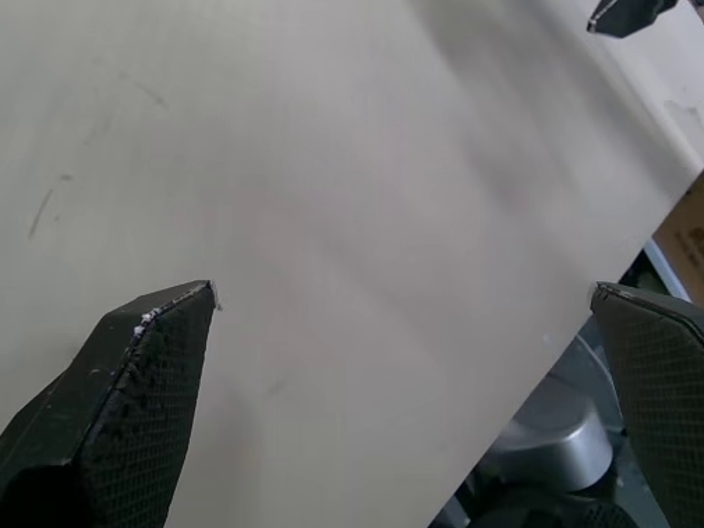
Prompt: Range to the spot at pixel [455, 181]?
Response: 21.1cm

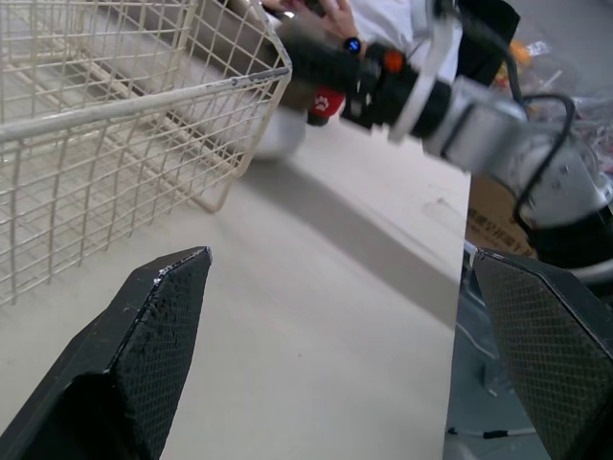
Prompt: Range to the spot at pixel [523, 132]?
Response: 27.1cm

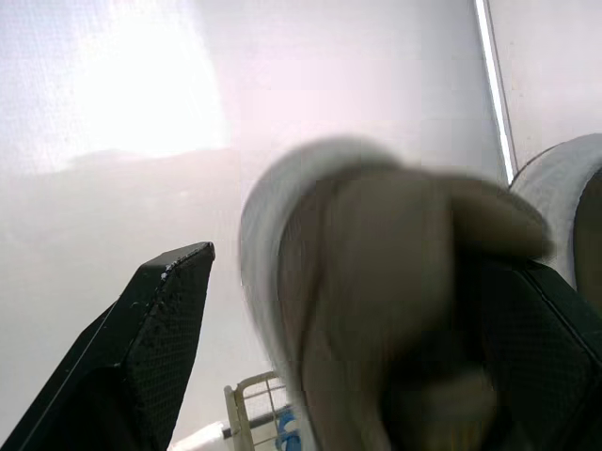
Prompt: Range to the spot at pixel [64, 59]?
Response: 45.2cm

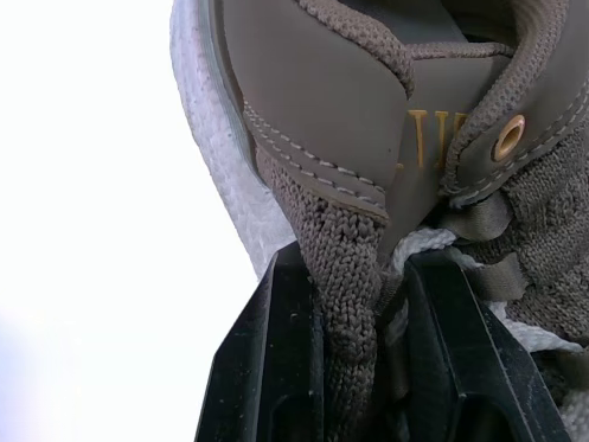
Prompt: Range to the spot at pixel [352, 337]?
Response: 7.2cm

